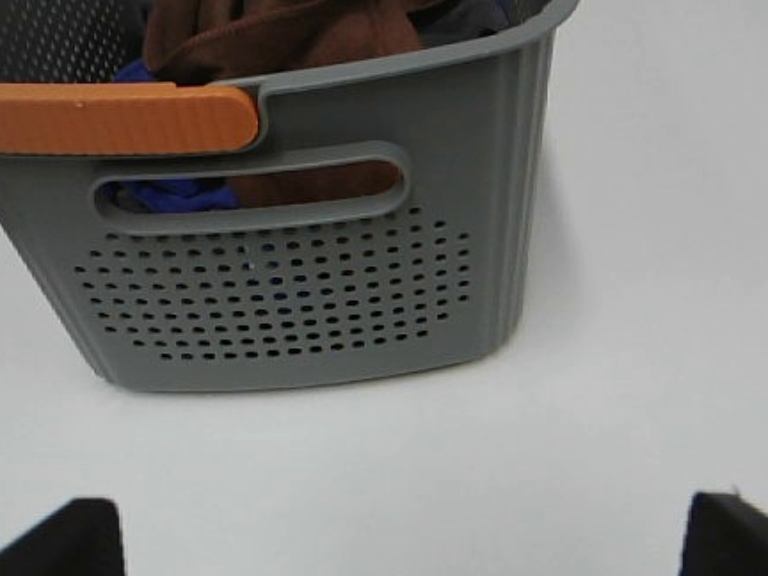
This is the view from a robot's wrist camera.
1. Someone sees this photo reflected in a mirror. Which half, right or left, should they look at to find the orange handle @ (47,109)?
right
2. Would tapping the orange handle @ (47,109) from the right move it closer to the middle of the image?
no
